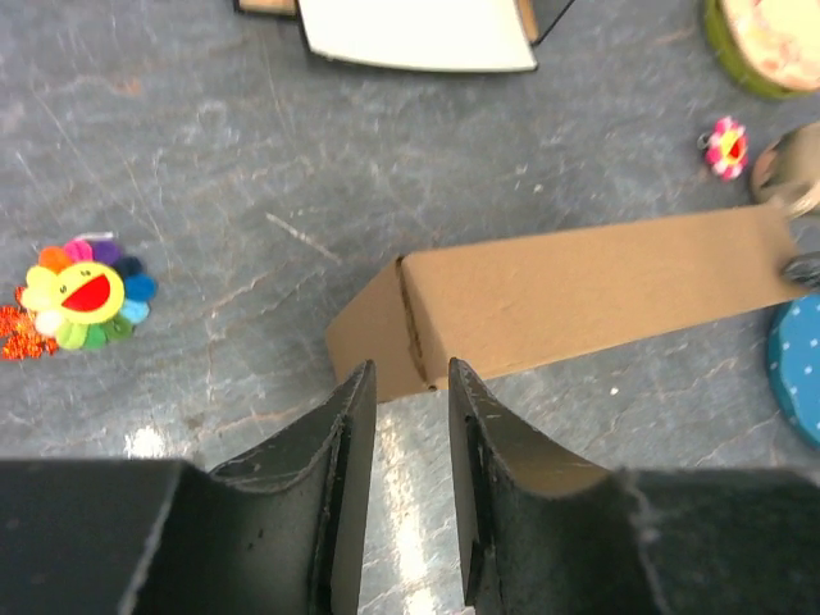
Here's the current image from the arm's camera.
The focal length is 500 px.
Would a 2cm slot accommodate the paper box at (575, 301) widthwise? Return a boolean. False
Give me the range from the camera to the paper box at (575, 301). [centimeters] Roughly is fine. 24cm.
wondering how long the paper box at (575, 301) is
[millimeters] 309mm.
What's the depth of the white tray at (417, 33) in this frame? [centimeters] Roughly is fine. 43cm.
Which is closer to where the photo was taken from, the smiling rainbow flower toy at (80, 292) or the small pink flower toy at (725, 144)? The smiling rainbow flower toy.
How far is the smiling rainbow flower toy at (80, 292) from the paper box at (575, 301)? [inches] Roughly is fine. 12in.
